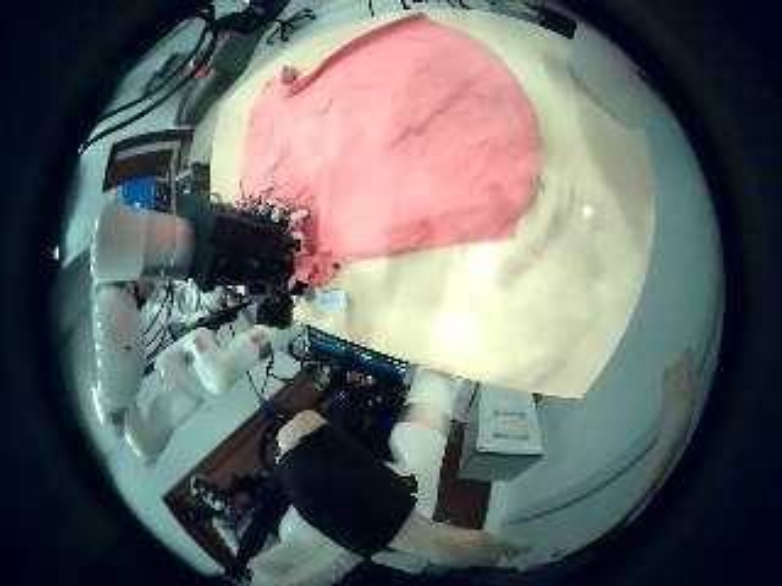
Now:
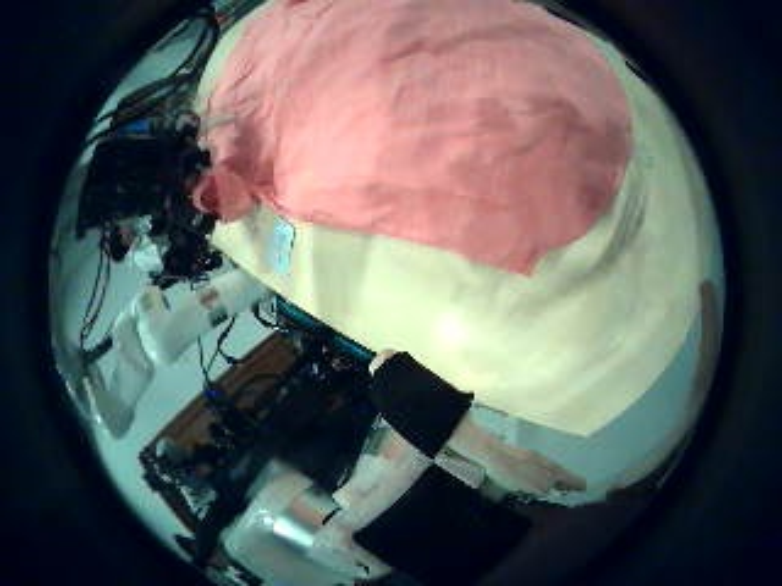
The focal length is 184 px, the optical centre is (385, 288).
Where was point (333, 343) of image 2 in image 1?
[362, 363]
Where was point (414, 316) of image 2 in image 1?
[415, 323]
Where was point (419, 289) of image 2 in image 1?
[414, 306]
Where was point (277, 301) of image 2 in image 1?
[310, 337]
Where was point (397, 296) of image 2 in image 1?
[402, 313]
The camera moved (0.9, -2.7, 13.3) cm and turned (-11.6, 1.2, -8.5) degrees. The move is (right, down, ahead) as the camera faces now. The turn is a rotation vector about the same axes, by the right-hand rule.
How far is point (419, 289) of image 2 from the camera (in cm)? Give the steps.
Same point in image 1: (414, 306)
Lens distortion: small
With the camera's turn undone = (414, 306) rotated by (11.6, -1.2, 8.5) degrees = (410, 273)
Disparity in y = 273 - 289 = -16 px
Pixels from centre = 273 - 288 = -15 px
Depth = (focal length * move down - pixels from centre * move ahead) / disparity = (184 * (-2.7) - (-15) * 13.3) / (-16) = (-496.8 - (-199.5)) / (-16) = -297.3 / (-16) = 18.6 cm
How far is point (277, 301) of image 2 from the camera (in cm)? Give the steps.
Same point in image 1: (310, 337)
Lens distortion: too large to triangulate
Depth ≈ 42.2 cm
